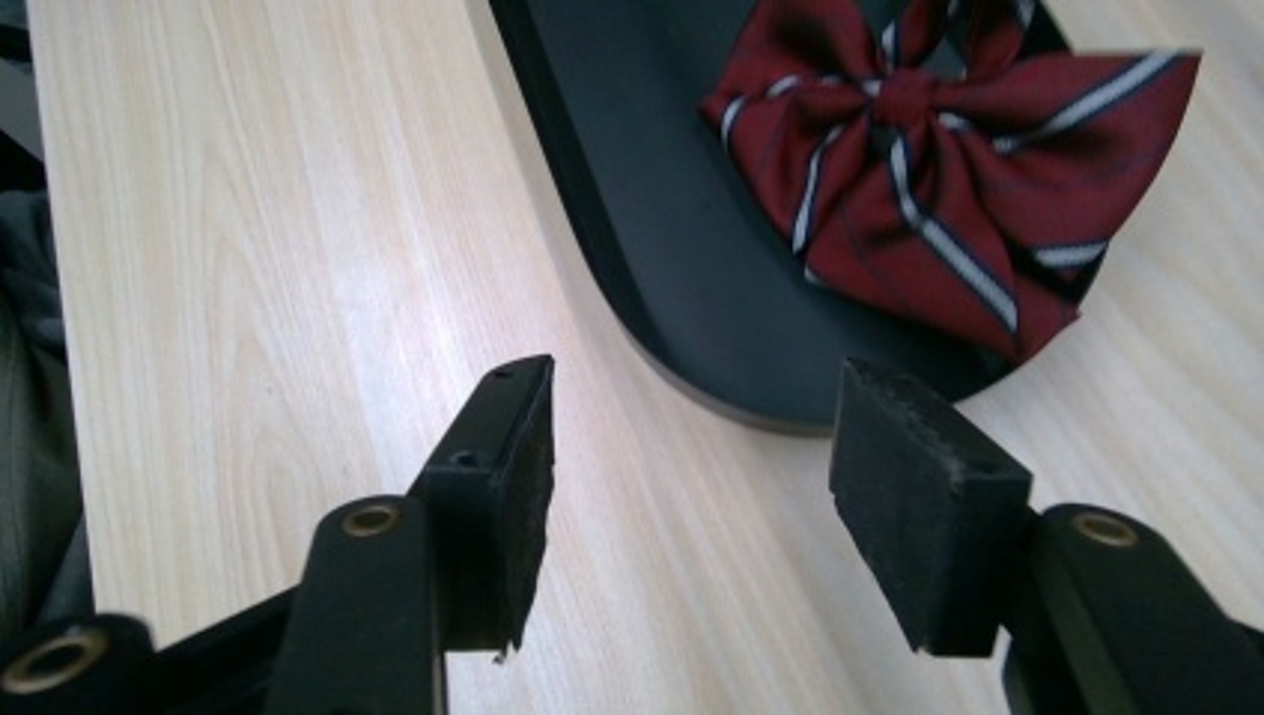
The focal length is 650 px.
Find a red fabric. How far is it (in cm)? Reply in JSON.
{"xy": [949, 189], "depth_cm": 17.3}
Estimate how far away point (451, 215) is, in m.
0.239
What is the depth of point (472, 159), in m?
0.244
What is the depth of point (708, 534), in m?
0.198
